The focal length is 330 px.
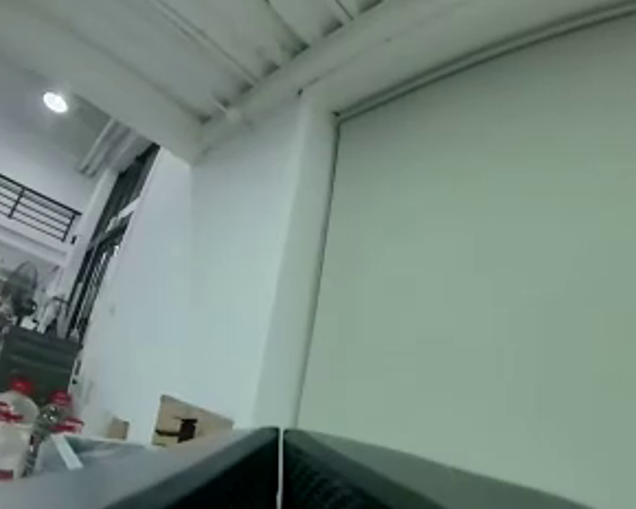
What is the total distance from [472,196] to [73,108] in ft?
21.607

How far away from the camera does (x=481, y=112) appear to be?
1.177 metres

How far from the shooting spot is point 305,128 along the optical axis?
152.3cm

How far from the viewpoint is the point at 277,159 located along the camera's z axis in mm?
1591

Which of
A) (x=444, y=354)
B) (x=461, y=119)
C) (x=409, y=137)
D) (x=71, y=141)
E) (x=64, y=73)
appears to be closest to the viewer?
(x=444, y=354)

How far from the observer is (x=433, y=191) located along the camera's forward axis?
1.187 metres

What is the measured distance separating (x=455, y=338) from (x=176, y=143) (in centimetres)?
212.7

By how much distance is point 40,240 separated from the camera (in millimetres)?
4893

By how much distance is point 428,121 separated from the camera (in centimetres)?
132.7

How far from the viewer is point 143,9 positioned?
145.9 cm

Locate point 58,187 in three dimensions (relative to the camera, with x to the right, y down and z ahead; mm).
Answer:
(-4896, -1341, 5165)

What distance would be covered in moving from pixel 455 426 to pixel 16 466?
1.856 meters

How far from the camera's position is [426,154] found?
4.160 ft

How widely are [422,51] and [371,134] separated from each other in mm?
442

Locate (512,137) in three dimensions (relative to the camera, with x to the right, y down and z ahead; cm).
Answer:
(67.9, -40.9, 106.2)

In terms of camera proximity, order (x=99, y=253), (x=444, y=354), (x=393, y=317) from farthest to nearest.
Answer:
(x=99, y=253), (x=393, y=317), (x=444, y=354)

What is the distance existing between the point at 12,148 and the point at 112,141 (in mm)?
2083

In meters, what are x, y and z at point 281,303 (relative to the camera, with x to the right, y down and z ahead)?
(-0.132, 0.183, 1.211)

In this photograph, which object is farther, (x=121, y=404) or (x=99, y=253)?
(x=99, y=253)

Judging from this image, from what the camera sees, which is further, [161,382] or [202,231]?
[202,231]

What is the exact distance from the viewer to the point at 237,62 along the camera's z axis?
70.85 inches

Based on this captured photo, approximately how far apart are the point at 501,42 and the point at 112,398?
2.811 m

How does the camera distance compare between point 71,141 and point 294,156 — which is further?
point 71,141
